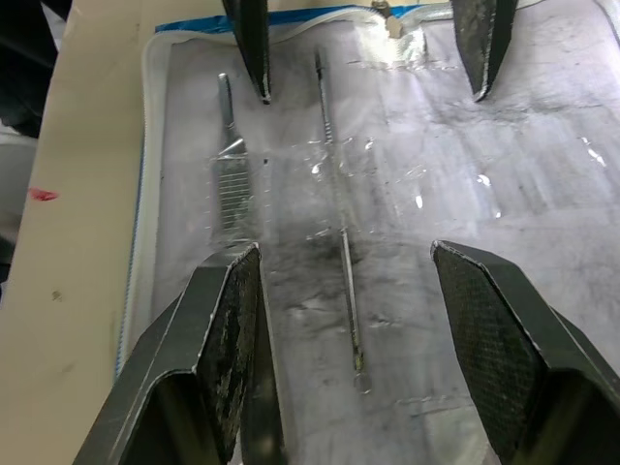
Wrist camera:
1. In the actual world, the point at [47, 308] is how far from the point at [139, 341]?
5.4 centimetres
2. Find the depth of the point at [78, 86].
13.0 centimetres
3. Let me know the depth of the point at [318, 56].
13.6 centimetres
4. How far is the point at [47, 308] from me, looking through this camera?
9.9 centimetres
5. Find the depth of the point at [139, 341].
6.3 centimetres
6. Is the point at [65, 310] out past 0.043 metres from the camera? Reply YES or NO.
YES
